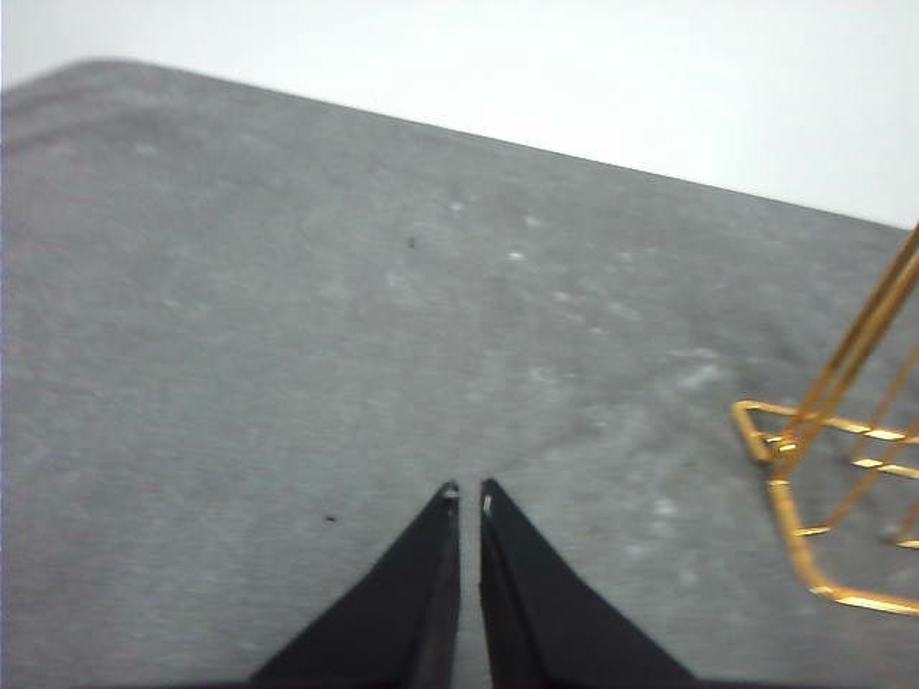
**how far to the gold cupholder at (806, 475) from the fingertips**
The straight-line distance between the gripper tips and the gold cupholder at (806, 475) is 28.6 centimetres.

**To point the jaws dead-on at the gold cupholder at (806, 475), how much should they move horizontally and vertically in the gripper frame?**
The in-plane displacement from the gripper axis to the gold cupholder at (806, 475) amounts to 17.6 centimetres to the right and 11.5 centimetres down.

